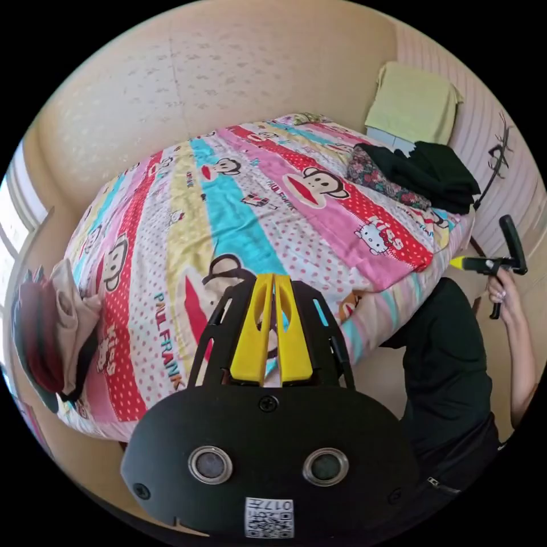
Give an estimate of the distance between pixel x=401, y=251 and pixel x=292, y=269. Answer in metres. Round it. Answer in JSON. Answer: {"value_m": 0.30}
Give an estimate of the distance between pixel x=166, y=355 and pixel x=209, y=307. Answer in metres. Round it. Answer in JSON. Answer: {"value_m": 0.13}
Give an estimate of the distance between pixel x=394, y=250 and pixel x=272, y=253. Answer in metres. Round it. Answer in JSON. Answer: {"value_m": 0.31}
